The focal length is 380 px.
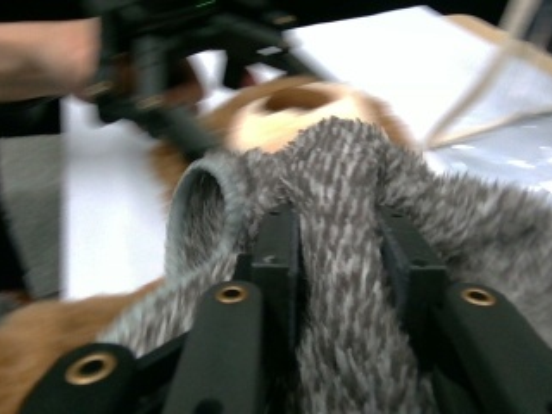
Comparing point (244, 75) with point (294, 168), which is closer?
point (294, 168)

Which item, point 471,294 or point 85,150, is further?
point 85,150

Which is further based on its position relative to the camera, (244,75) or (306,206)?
(244,75)

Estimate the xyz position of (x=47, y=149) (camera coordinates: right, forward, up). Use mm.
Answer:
(-875, 1476, 222)

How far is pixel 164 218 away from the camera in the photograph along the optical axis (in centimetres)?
27.8

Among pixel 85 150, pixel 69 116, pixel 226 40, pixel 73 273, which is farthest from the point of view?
pixel 69 116

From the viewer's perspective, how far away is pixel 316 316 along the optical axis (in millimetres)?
72

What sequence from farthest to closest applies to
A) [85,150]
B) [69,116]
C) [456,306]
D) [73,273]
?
[69,116] → [85,150] → [73,273] → [456,306]

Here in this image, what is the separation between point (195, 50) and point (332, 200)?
176mm

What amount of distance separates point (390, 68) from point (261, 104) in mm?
307

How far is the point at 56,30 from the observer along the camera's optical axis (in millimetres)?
225

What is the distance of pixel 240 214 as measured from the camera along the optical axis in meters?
0.098

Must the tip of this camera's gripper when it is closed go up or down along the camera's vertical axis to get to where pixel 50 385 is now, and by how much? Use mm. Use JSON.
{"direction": "down", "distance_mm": 18}

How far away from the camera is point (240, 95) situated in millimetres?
193

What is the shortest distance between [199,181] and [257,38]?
0.133 m

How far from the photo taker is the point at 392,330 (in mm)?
68

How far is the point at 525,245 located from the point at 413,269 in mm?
46

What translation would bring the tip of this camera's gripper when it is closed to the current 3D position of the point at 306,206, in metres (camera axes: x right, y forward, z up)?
(-0.007, -0.022, 0.007)

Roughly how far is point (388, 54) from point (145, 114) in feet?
1.227

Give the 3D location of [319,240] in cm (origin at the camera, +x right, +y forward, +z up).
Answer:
(1.0, 8.2, -0.7)

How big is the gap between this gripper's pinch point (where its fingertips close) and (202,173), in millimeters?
41

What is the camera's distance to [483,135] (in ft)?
1.093

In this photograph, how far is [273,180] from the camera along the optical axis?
0.331 feet

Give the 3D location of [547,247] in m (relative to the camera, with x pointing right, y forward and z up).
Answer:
(0.068, 0.091, -0.010)

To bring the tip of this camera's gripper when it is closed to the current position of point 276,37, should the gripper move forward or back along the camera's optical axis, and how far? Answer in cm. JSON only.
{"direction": "forward", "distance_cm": 11.1}

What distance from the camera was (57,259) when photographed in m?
1.102

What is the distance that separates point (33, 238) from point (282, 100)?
123.1 centimetres
